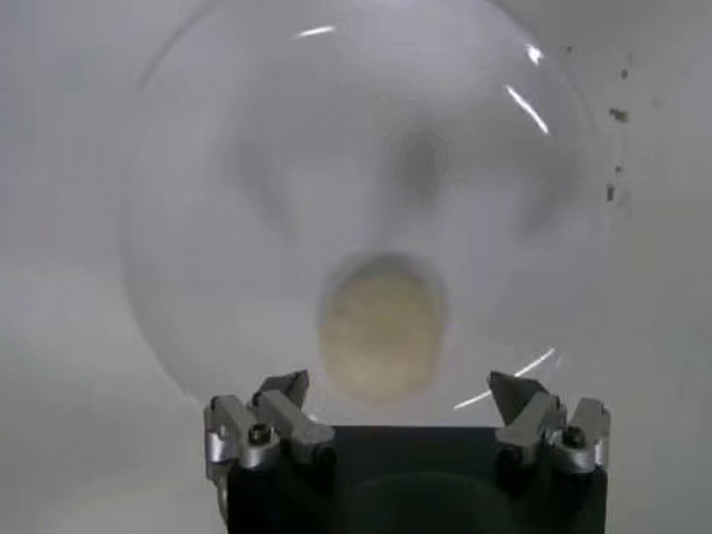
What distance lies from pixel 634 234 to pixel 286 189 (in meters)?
0.249

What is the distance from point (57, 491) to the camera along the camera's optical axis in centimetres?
31.6

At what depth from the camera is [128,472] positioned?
0.318 metres

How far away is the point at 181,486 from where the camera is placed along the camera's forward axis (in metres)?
0.321

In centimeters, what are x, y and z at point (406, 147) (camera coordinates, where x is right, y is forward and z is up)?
(3.4, 31.8, 8.0)

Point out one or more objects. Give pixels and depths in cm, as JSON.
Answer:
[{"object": "bun", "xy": [380, 337], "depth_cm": 32.5}]

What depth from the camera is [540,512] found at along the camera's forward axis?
12.1 cm

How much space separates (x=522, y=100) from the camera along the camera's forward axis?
32.0cm

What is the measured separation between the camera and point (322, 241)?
0.317m

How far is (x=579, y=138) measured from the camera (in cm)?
32.6

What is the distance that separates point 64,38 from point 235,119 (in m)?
0.115

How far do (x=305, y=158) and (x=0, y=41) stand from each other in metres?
0.198

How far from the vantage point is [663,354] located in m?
0.343

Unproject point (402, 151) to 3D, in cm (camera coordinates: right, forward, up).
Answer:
(3.1, 31.8, 7.7)

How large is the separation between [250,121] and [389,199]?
0.103 m
